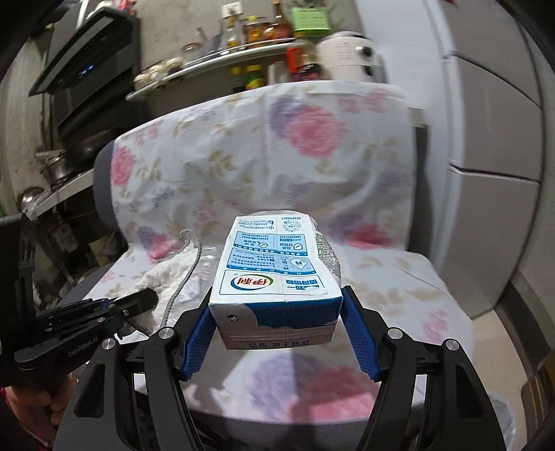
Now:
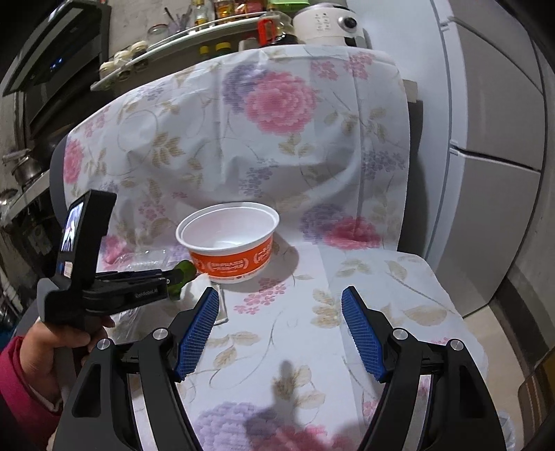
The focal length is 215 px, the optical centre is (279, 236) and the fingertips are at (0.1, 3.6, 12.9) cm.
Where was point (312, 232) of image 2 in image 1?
[337, 236]
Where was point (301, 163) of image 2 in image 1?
[331, 181]
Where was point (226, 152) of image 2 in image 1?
[272, 170]
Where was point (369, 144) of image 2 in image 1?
[383, 167]
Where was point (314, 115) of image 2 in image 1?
[341, 143]
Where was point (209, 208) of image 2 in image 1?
[256, 214]
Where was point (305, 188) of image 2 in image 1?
[332, 201]
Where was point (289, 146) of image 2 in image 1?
[322, 168]
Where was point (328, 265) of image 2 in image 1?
[350, 262]
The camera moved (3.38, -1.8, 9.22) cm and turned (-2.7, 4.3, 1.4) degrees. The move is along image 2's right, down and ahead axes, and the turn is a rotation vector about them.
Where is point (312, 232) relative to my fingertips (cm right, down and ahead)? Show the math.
Same point in image 1: (337, 236)
Lens distortion: small
Corrected for the turn = (337, 236) rotated by (2.7, -4.3, -1.4) degrees = (320, 225)
Disparity in x = 320 - 312 = 8 px, too small to triangulate
Estimated depth: about 36.9 cm
Right of the camera = (x - centre x) * depth / focal length = (312 - 279) * 36.9 / 215 = 5.7 cm
Down from the camera = (y - centre y) * depth / focal length = (232 - 236) * 36.9 / 215 = -0.7 cm
Offset = (right, down, depth) - fingertips = (5.7, -0.7, 36.9) - (0.1, 3.6, 12.9) = (5.6, -4.3, 24.0) cm
If I closed now, would that point be between the fingertips? no
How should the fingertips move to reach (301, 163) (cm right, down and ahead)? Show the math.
Same point in image 1: (331, 181)
Lens distortion: too large to triangulate
Estimated depth: about 30.7 cm
Right of the camera: about 3.3 cm
Down from the camera: about -11.0 cm
Offset = (right, down, depth) - fingertips = (3.3, -11.0, 30.7) - (0.1, 3.6, 12.9) = (3.2, -14.6, 17.8) cm
If I closed now, would that point be between the fingertips? no
